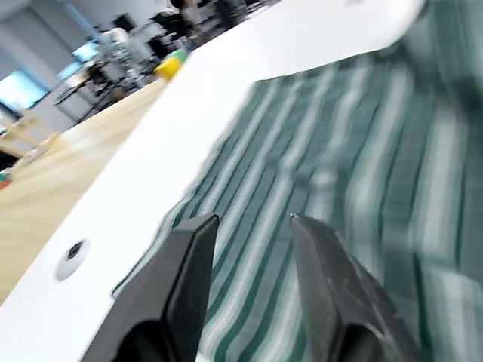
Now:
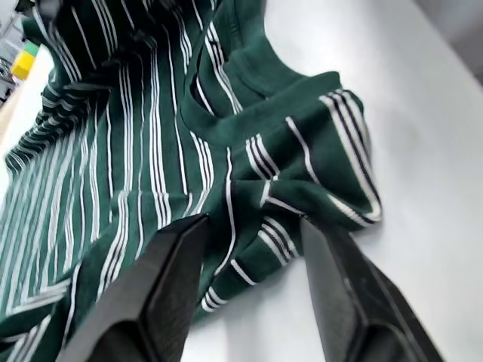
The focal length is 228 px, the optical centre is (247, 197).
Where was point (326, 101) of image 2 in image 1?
out of view
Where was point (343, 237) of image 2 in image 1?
on the gripper
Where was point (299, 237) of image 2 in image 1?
on the gripper
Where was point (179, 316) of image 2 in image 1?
on the gripper
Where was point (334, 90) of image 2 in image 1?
out of view
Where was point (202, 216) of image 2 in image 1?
on the gripper
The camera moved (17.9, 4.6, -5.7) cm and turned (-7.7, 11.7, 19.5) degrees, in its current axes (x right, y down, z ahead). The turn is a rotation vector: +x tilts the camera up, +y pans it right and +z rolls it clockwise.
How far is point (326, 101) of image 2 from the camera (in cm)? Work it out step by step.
Match in image 1: out of view, so can't triangulate
Depth ~ 9.2 cm
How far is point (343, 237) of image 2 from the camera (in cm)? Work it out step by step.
Match in image 1: it moves with the camera, so can't triangulate
Depth ~ 7.3 cm
